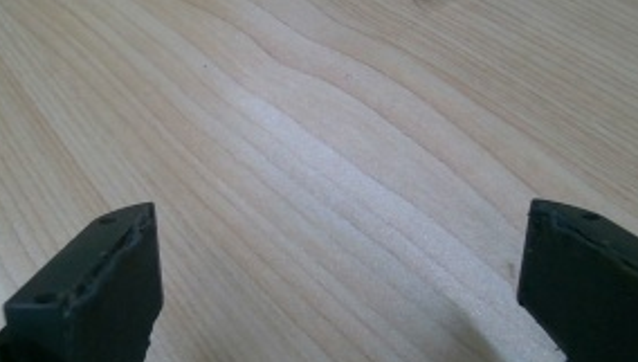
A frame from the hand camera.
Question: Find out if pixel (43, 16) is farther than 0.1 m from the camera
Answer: yes

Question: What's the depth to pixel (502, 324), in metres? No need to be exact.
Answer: Approximately 0.12 m.

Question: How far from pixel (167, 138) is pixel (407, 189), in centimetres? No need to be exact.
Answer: Roughly 7 cm.

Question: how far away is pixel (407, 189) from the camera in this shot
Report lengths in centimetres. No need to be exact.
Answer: That's 14 cm.

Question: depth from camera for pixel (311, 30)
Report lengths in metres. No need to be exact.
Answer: Estimated at 0.17 m.

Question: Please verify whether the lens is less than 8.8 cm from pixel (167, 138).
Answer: no

